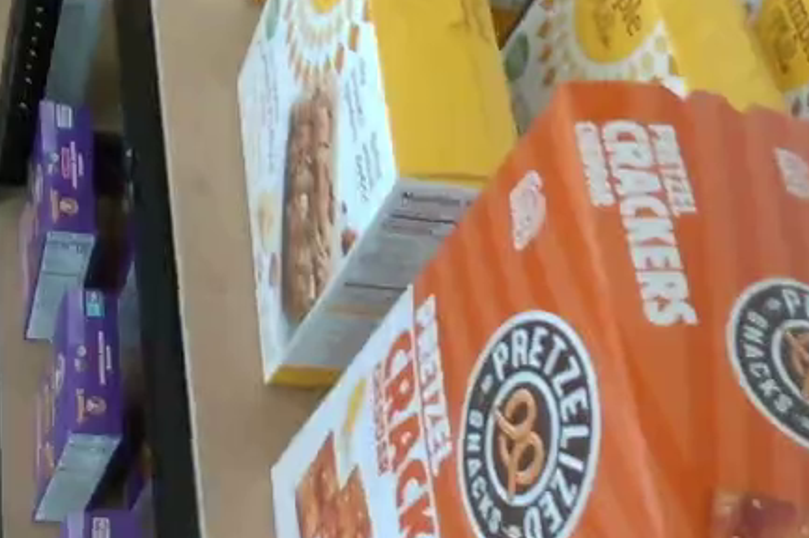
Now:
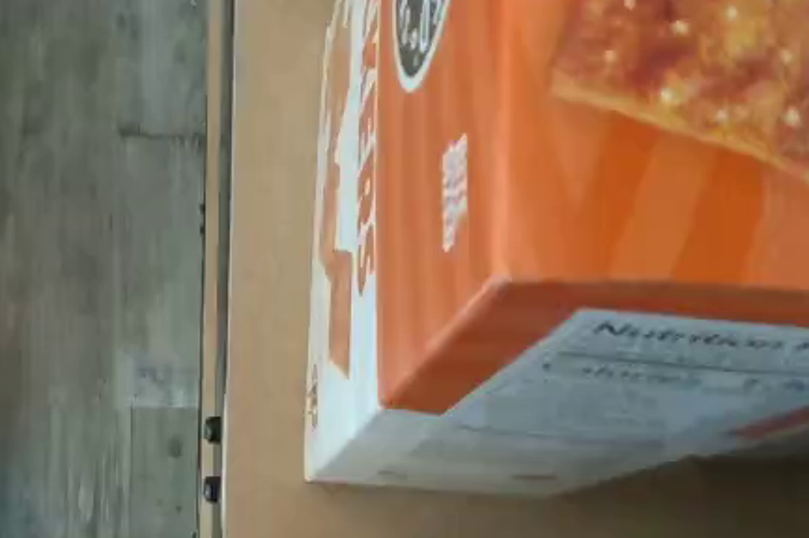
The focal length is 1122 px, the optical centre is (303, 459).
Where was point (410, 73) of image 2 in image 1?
out of view
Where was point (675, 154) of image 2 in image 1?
out of view
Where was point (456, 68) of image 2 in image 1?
out of view
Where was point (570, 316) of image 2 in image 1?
out of view
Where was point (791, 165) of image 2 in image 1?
out of view
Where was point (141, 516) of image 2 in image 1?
out of view
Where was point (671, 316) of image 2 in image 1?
out of view
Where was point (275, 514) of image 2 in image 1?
out of view
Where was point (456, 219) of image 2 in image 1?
out of view
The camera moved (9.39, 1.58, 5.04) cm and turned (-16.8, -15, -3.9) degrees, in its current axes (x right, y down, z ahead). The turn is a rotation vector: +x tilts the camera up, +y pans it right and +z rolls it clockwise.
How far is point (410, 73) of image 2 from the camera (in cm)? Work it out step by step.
Match in image 1: out of view, so can't triangulate
Depth ~ 17.7 cm
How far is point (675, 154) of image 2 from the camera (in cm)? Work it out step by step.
Match in image 1: out of view, so can't triangulate
Depth ~ 12.3 cm
